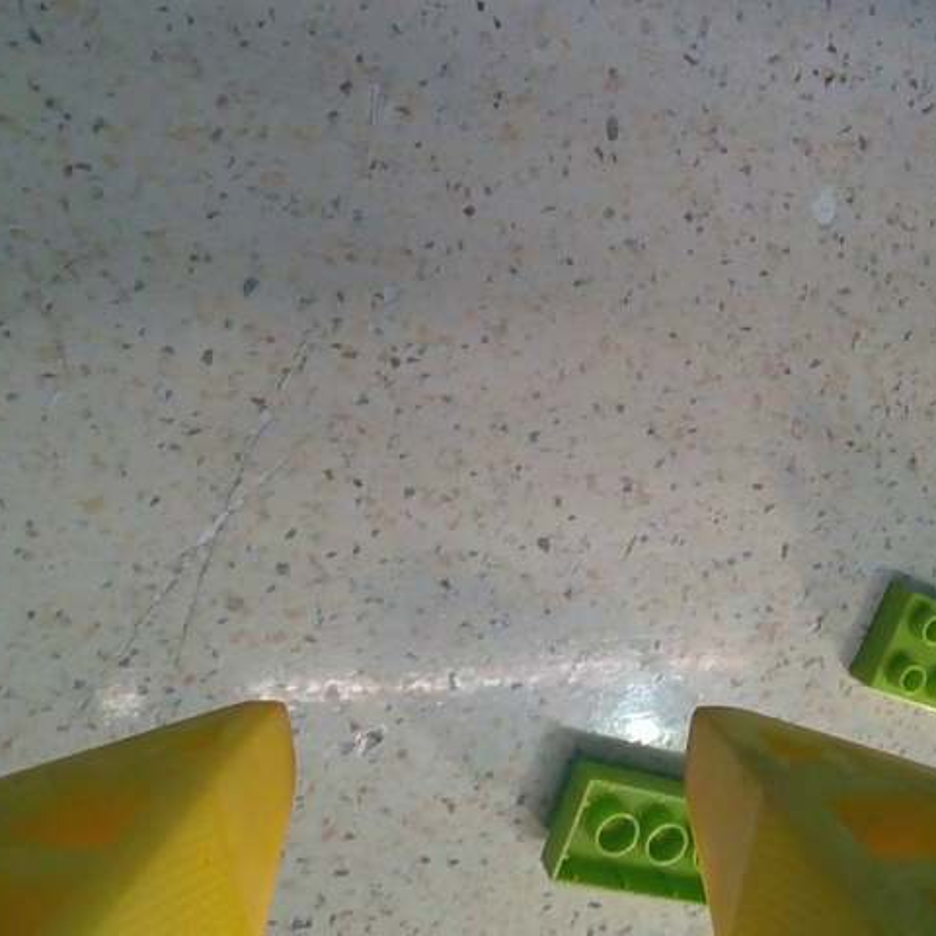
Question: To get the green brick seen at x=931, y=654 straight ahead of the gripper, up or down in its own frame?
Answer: You'd move down.

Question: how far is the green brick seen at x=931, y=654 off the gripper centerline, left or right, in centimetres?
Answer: Something like 13.2 centimetres right.

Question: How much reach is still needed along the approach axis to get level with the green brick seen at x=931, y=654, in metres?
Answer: The green brick seen at x=931, y=654: 0.110 metres.

